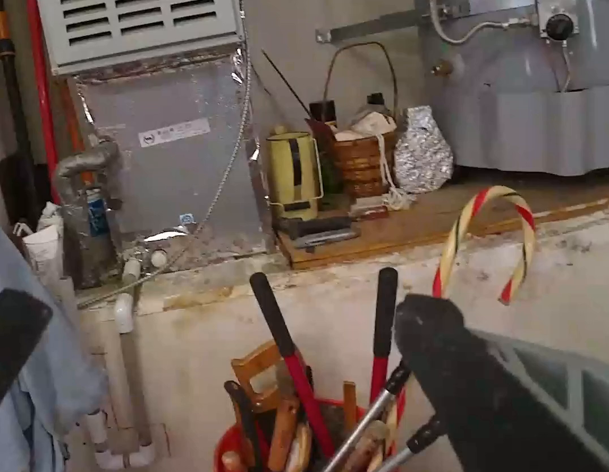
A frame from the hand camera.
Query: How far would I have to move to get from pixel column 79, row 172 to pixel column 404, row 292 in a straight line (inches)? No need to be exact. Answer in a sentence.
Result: The 3D distance between pixel column 79, row 172 and pixel column 404, row 292 comes to 28 in.
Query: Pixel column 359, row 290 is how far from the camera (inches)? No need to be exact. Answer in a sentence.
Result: Pixel column 359, row 290 sits 44 in from the camera.
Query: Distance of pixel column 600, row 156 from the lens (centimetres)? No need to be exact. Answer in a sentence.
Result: Along the camera's viewing axis, pixel column 600, row 156 is 121 cm out.
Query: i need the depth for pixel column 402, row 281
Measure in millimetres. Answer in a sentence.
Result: Measured from the camera, pixel column 402, row 281 is 1145 mm away.
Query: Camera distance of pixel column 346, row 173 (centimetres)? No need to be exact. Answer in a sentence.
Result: The distance from the camera to pixel column 346, row 173 is 139 cm.
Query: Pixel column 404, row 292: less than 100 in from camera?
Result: Yes.
